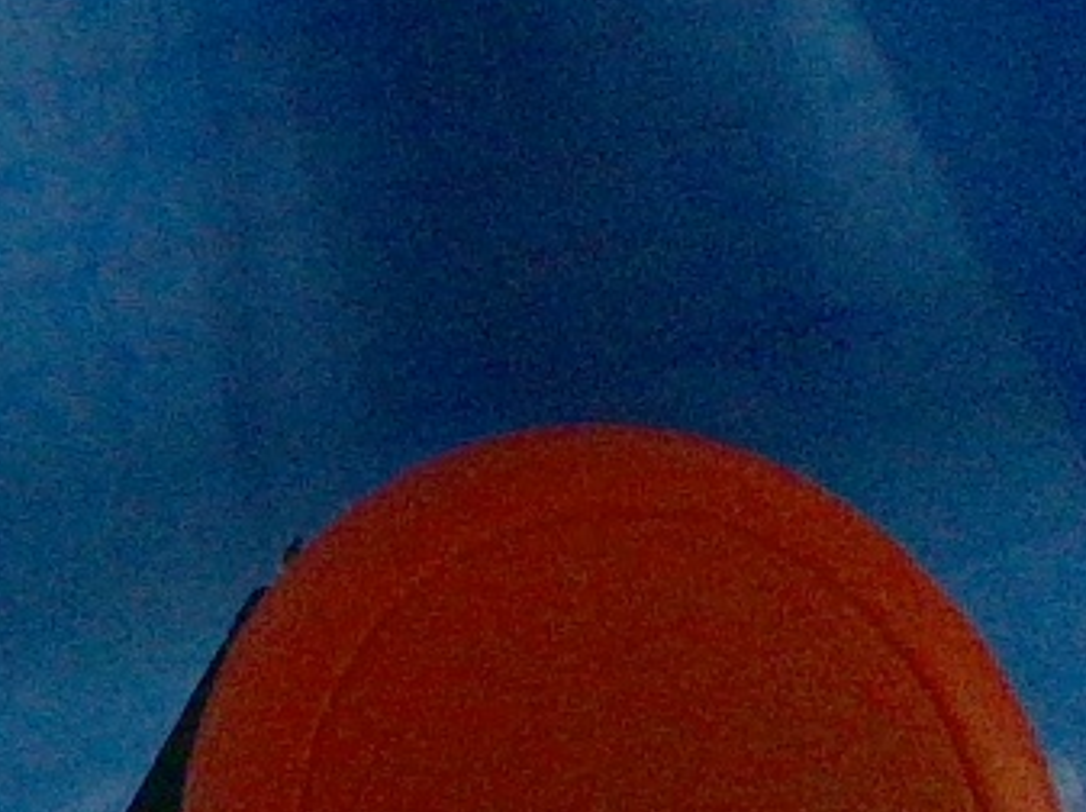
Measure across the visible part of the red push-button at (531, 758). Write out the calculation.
Real size ≈ 4.2 cm
Edge pixels: (191, 758), (1042, 758)
Size in pixels = 1042 − 191 = 851 px
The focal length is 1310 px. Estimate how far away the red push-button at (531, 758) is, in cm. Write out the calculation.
Depth = focal length × real size ÷ size in pixels = 1310 × 4.2 ÷ 851 = 6.5 cm
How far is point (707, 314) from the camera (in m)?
0.329
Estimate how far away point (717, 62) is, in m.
0.361
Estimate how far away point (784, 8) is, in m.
0.367
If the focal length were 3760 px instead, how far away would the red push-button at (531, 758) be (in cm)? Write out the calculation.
Depth = focal length × real size ÷ size in pixels = 3760 × 4.2 ÷ 851 = 18.6 cm
